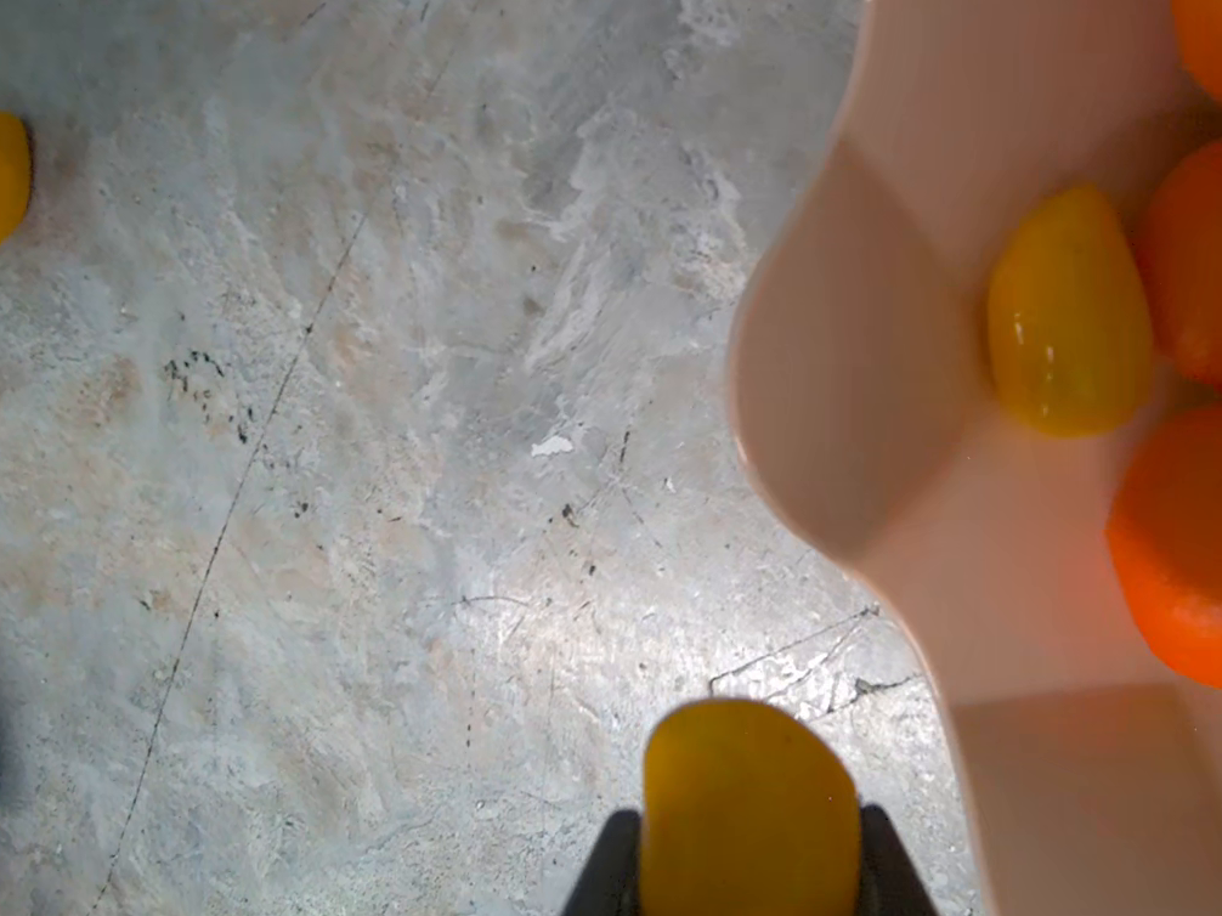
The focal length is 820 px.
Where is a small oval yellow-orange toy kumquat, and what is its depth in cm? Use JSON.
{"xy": [752, 810], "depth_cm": 7.9}
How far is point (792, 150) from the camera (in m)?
0.179
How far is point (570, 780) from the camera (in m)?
0.220
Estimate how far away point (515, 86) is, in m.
0.193
